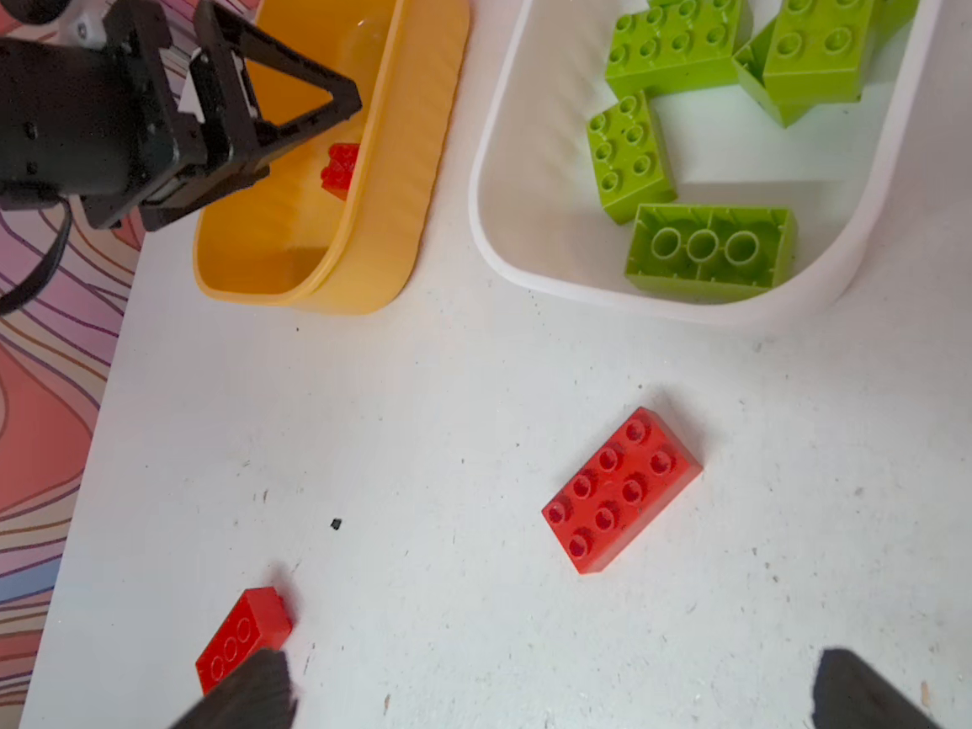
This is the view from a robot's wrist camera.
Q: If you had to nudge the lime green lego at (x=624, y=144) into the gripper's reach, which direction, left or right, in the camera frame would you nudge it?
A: left
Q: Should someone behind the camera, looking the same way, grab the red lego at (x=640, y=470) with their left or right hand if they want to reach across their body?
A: left
